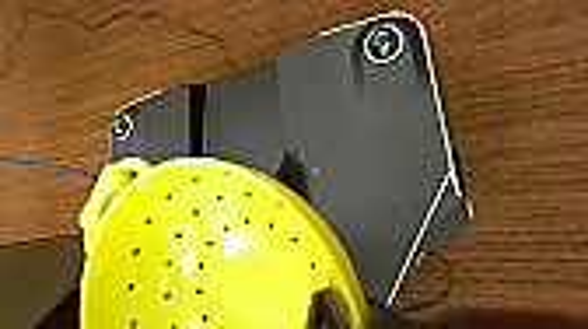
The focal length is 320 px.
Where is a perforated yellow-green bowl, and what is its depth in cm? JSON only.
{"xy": [215, 250], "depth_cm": 14.9}
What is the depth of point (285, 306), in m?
0.135
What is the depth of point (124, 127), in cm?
66.7
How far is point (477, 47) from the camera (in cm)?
50.6
